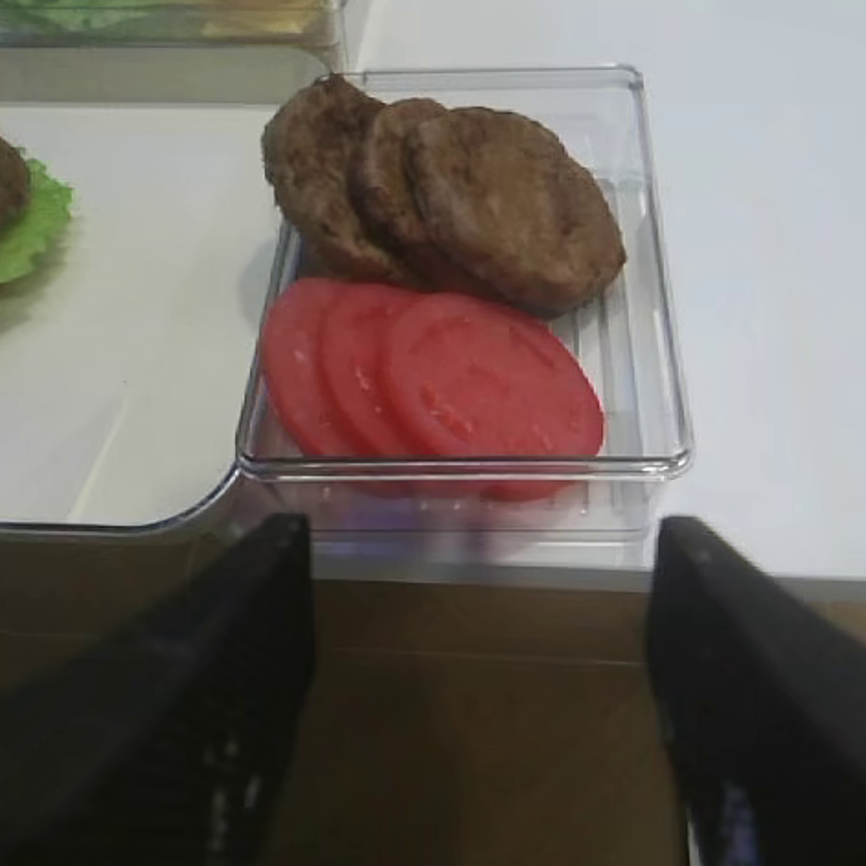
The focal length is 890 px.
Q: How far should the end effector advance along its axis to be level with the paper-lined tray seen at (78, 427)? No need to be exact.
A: approximately 19 centimetres
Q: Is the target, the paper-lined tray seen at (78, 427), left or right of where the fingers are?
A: left
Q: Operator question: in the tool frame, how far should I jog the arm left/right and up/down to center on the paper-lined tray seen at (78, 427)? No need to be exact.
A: 15 centimetres to the left, 6 centimetres down
